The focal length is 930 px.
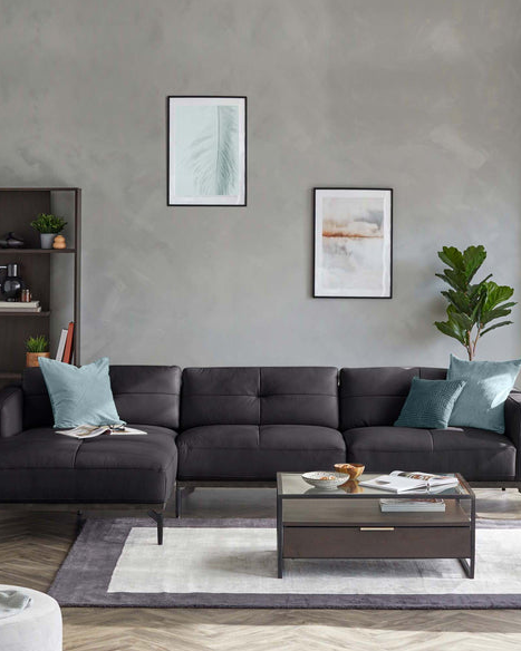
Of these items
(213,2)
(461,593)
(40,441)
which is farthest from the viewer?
(213,2)

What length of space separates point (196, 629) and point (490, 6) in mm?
4975

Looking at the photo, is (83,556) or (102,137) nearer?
(83,556)

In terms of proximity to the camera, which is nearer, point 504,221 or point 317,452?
point 317,452

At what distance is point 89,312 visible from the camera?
21.8 feet

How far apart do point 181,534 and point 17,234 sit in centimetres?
275

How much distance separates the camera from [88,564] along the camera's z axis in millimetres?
4377

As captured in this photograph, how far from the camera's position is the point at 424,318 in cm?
672

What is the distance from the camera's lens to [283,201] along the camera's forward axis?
6655 millimetres

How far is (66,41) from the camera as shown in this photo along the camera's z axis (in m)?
6.57

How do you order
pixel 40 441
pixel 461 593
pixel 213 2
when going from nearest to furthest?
pixel 461 593, pixel 40 441, pixel 213 2

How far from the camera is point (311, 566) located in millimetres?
4398

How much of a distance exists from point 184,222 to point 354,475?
2.79m

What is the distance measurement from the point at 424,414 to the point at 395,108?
2380 millimetres

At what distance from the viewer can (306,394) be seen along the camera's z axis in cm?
581

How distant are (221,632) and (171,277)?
11.3 ft

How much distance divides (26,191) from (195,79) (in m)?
1.44

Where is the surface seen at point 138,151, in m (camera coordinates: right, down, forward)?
(-0.87, -1.24, 6.61)

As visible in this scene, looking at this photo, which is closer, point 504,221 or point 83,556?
point 83,556

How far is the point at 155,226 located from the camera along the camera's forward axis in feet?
21.7

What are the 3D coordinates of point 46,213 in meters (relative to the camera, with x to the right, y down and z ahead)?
(-1.52, -0.80, 6.59)

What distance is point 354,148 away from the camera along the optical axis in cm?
666

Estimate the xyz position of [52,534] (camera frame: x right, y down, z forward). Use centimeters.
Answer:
(-110, 111, 492)
